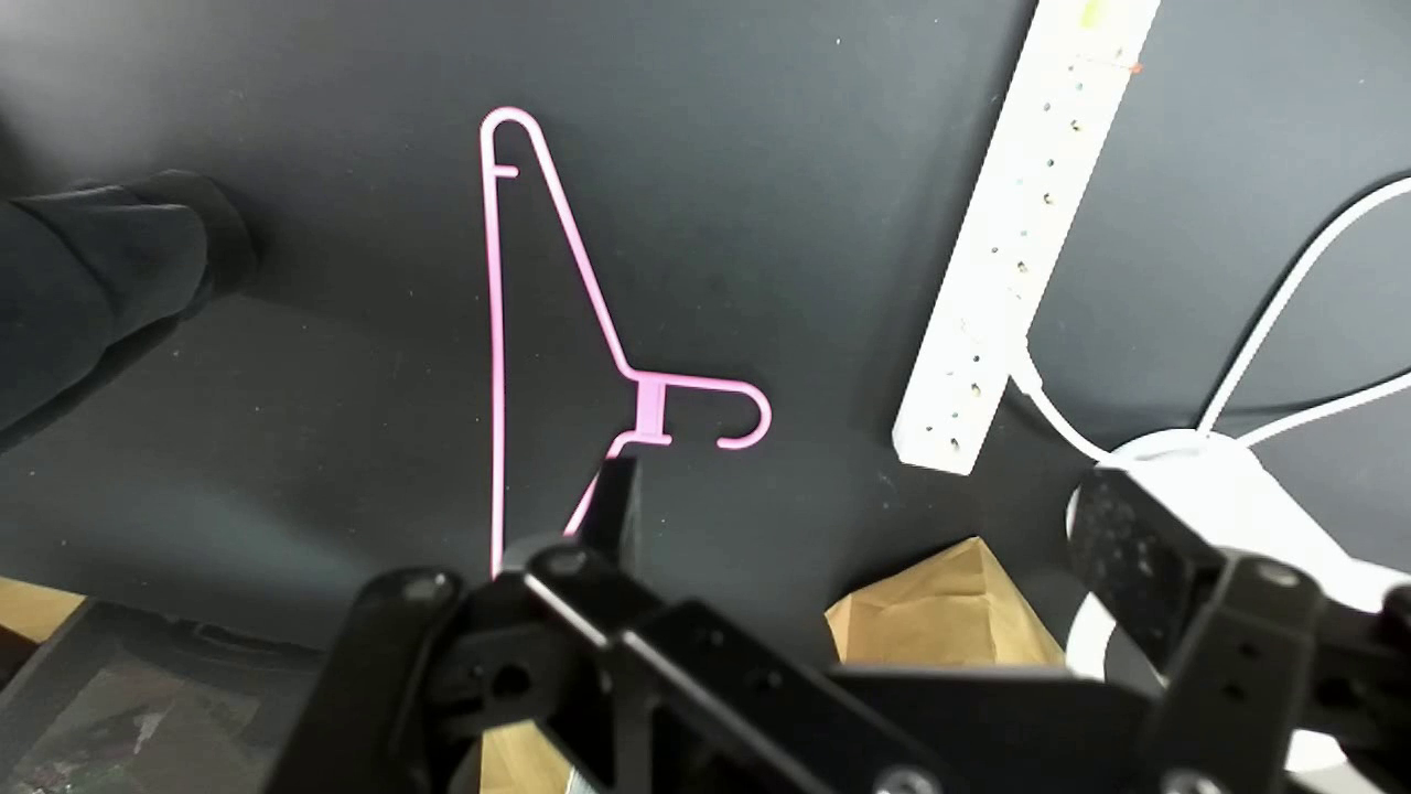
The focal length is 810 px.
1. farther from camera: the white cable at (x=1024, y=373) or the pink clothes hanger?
the pink clothes hanger
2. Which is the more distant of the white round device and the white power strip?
the white round device
